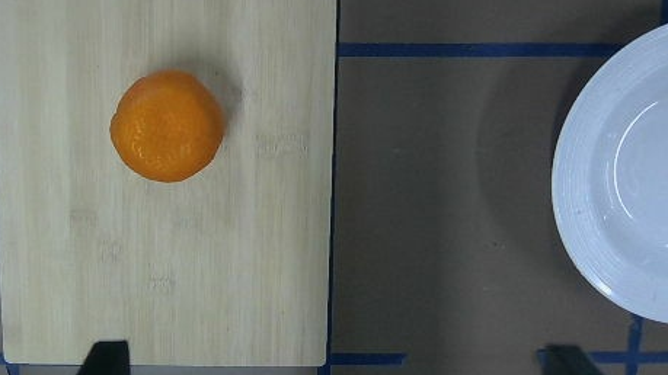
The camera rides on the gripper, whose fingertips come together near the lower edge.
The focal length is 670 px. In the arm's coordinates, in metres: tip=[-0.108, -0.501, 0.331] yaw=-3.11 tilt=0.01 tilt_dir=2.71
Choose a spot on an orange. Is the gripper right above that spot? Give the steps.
Orange: pixel (168, 125)
Going straight down, the gripper lands at: (292, 150)
Error right in the image ≈ -0.078 m
Error up in the image ≈ 0.027 m
Image right, in the arm's axes = (cos(yaw), sin(yaw)) = (cos(-3.11), sin(-3.11)) = (-1.000, -0.032)
Image up, in the arm's axes = (-sin(yaw), cos(yaw)) = (0.032, -1.000)
Move = error right · image right + error up · image up = -0.078 · (-1.000, -0.032) + 0.027 · (0.032, -1.000) = (0.079, -0.025) m
Target = tip + move = (-0.108, -0.501) + (0.079, -0.025) = (-0.029, -0.526) m
Distance to move = √(0.079² + (-0.025)²) = 0.083 m
Lined up (within 0.02 m)? 0.083 ≥ 0.02, so no
